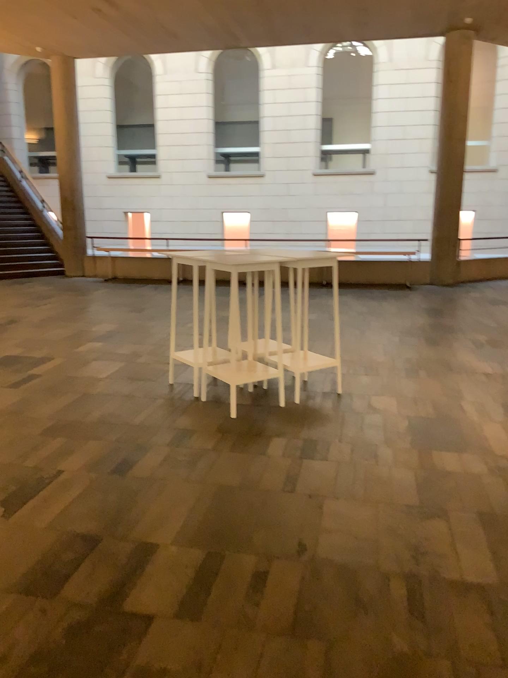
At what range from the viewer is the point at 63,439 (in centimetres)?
379

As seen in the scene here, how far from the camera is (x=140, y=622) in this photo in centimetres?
213

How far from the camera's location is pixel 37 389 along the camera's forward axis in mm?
4793

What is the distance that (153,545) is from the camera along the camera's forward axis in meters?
2.61

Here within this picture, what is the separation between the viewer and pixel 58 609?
86.1 inches

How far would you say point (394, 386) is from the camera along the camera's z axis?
192 inches

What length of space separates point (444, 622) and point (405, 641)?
0.20m

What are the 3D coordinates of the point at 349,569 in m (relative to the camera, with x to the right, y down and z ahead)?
(0.42, 1.04, 2.45)

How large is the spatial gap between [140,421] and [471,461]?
2279 mm

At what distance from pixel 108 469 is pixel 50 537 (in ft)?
2.37

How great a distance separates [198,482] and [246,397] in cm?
154

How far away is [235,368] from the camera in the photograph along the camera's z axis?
4.42 meters

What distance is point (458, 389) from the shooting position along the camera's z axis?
484 cm

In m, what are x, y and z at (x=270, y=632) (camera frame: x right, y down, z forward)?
(0.06, 1.12, 2.08)

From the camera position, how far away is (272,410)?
14.4 ft

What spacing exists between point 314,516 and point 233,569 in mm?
598

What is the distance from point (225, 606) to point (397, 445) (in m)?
1.91

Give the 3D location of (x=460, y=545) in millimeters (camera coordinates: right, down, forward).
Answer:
(970, 1000, 2629)
